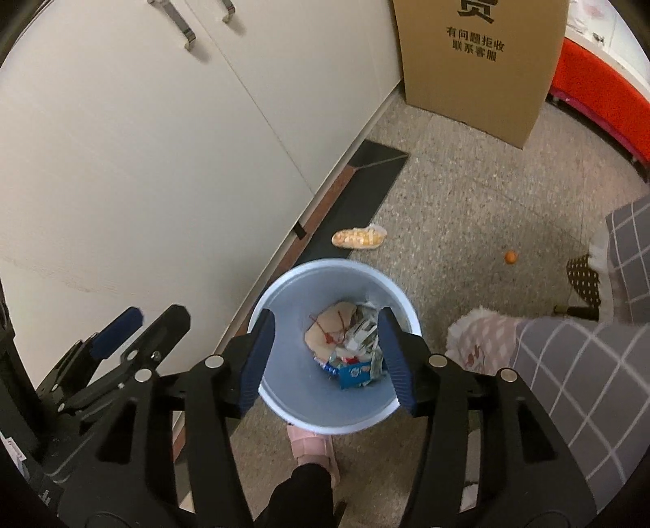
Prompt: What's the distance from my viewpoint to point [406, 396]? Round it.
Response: 7 centimeters

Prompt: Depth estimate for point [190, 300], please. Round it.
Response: 42 centimeters

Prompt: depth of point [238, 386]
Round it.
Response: 7 centimeters

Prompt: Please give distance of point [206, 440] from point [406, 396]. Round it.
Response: 6 centimeters

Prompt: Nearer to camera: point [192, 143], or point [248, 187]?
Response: point [192, 143]

